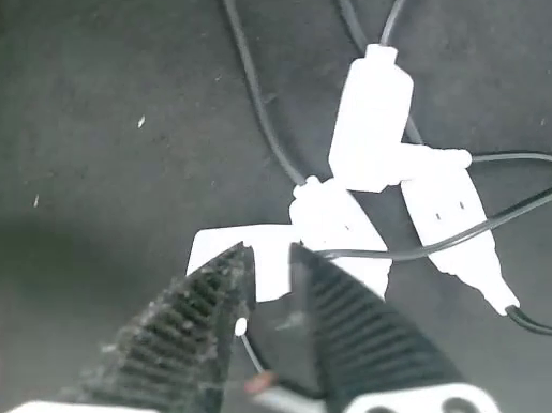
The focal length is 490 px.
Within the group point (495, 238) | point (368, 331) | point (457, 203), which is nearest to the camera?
point (368, 331)

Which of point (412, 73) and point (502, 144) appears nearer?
point (412, 73)

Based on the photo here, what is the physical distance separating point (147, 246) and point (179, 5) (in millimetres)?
108

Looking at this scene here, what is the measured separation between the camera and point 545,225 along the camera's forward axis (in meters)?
0.26

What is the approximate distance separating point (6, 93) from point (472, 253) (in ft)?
0.67

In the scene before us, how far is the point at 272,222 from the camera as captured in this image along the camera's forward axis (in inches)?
9.19

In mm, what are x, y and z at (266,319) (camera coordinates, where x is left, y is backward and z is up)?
(5, -259, -60)

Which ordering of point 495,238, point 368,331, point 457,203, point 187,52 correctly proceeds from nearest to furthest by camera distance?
point 368,331, point 187,52, point 457,203, point 495,238

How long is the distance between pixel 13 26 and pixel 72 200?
0.07 m

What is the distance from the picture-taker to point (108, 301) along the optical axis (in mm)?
241

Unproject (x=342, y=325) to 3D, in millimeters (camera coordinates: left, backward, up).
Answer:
(-14, -99, -24)

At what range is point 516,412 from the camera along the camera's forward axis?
32.5 centimetres

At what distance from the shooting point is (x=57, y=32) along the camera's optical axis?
18.3 cm

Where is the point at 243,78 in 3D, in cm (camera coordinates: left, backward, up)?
(1.3, -20.0, 5.3)

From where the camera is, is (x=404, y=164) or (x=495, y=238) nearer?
(x=404, y=164)

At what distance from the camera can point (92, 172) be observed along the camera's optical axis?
0.689ft

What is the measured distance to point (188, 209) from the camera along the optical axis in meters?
0.22

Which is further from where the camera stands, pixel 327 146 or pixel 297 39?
pixel 327 146

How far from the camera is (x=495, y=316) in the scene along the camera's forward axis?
0.28 m

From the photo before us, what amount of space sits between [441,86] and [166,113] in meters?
0.12

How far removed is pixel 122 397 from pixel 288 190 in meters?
0.15

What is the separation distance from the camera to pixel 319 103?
0.21 metres

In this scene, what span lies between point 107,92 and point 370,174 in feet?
0.36
